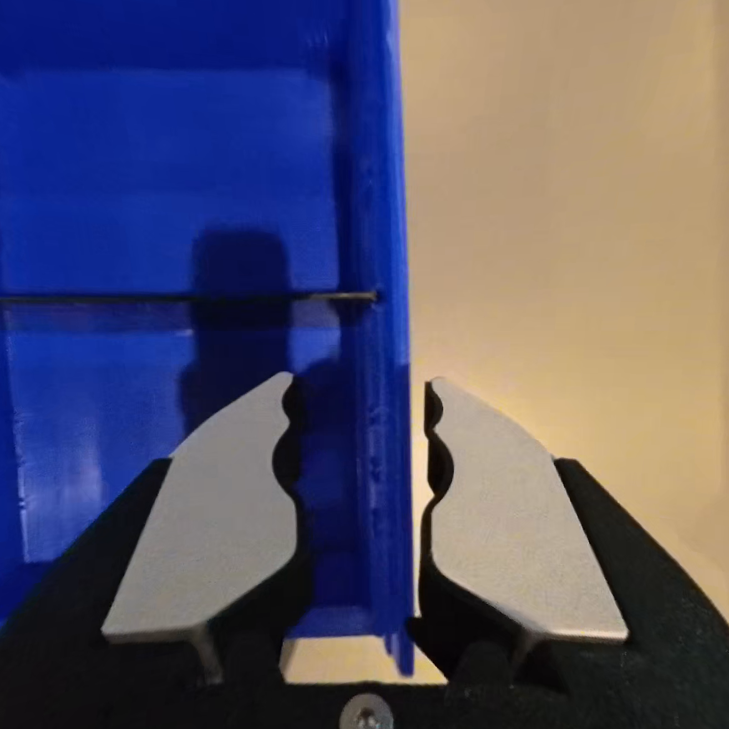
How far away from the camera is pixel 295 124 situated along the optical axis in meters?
0.252

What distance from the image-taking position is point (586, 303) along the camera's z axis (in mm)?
257

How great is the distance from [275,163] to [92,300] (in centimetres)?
12.1

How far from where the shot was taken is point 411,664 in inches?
5.74

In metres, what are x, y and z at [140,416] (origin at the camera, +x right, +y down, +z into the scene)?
(-0.121, 0.030, 0.241)

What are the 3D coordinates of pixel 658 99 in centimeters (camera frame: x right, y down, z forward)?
(16.3, -14.3, 26.4)

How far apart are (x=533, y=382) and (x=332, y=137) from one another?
0.172 metres

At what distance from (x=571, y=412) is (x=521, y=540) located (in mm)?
204

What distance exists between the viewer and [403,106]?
0.850 feet

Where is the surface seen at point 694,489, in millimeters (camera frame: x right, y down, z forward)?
(194, 74, 253)

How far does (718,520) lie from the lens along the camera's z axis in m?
0.252

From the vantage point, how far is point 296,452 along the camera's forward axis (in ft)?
0.330

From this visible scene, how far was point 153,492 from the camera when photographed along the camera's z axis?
8.2 centimetres

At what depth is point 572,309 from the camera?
25.6 centimetres

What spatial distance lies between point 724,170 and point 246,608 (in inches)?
12.99

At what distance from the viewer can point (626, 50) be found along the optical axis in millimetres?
264
